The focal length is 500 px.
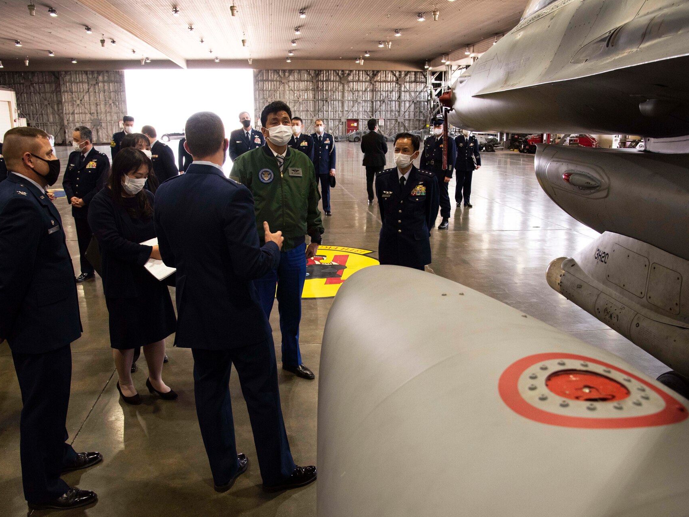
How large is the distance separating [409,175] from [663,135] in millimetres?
2127

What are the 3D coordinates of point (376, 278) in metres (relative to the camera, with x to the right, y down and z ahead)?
(0.15, 0.10, 2.41)

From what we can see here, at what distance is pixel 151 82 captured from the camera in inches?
1640

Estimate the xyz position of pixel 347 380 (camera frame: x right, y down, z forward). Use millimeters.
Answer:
(9, 423, 1724)

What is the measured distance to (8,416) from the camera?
3.49 m

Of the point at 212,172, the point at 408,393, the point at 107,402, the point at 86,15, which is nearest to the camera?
the point at 408,393

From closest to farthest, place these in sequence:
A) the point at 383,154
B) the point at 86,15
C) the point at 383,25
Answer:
the point at 383,154 < the point at 86,15 < the point at 383,25

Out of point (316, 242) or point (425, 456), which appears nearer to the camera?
point (425, 456)

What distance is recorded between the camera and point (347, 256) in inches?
307

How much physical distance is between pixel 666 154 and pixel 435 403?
2.26 metres

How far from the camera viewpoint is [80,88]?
41864 millimetres

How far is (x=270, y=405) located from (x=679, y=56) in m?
2.27

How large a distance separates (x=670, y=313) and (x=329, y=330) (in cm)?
208

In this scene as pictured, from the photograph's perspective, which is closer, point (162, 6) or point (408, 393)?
point (408, 393)

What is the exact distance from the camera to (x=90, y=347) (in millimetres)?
4644

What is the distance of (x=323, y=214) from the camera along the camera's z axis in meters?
11.2

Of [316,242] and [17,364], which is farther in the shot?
[316,242]

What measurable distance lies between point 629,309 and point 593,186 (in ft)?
2.66

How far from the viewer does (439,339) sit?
1596 mm

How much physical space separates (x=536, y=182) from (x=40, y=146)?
17012 mm

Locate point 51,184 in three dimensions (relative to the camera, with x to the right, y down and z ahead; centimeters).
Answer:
(-160, -41, 265)

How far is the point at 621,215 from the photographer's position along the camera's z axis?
2790 mm

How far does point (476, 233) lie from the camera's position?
9672 mm
